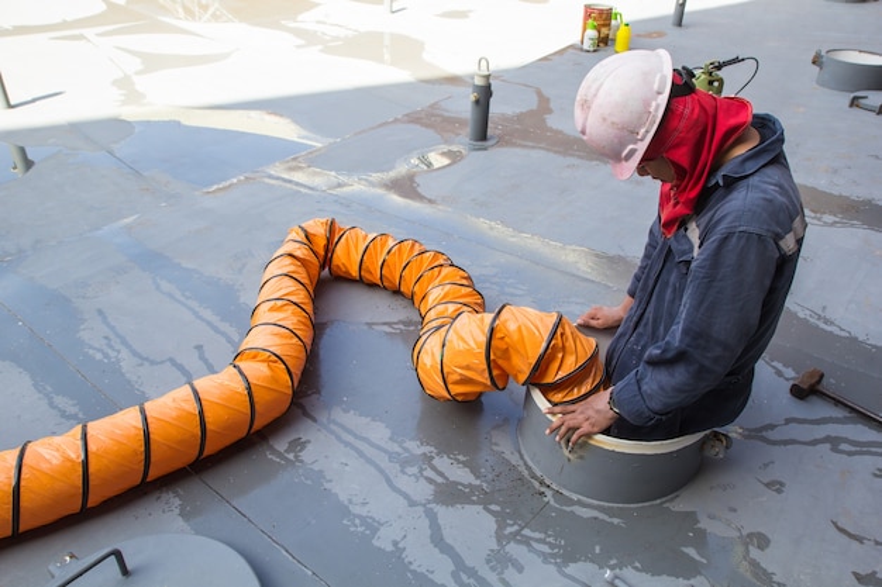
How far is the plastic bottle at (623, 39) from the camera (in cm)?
781.2
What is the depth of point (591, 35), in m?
7.793
